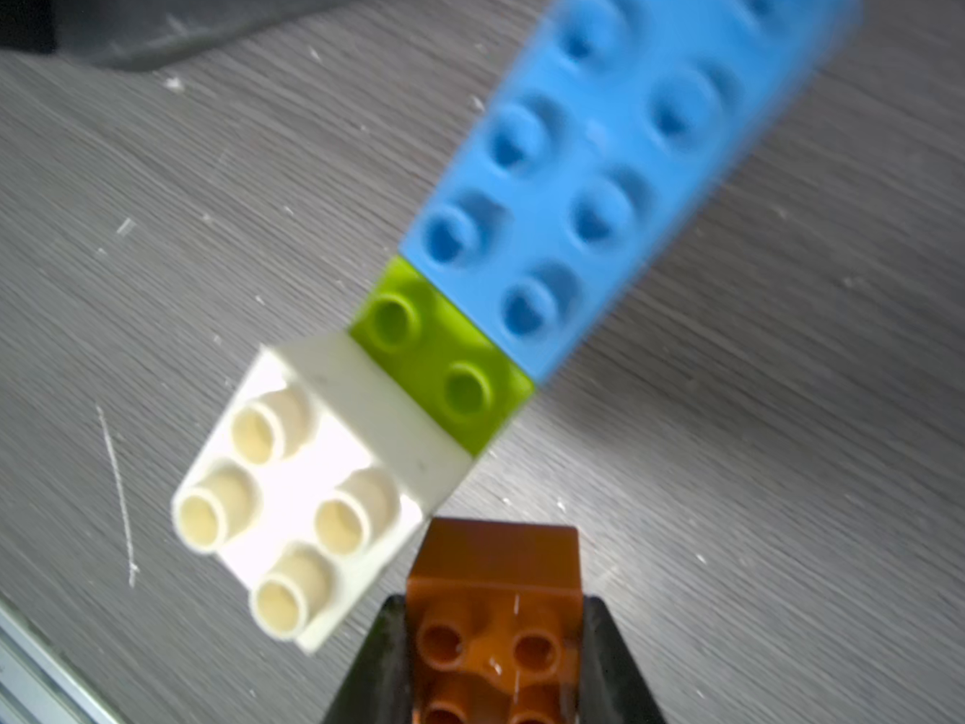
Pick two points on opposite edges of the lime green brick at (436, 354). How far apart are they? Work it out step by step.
Physical size ≈ 3.3 cm
Endpoints: (372, 293), (505, 421)
Size in the image = √((505 − 372)² + (421 − 293)²) = 185 px
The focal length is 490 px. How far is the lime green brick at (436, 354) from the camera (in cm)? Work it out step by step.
Depth = focal length × physical size / size in the image = 490 × 3.3 / 185 = 8.7 cm
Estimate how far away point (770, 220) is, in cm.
13.2
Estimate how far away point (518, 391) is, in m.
0.086
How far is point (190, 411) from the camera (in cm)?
19.7
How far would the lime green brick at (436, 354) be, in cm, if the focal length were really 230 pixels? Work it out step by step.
Depth = focal length × physical size / size in the image = 230 × 3.3 / 185 = 4.1 cm
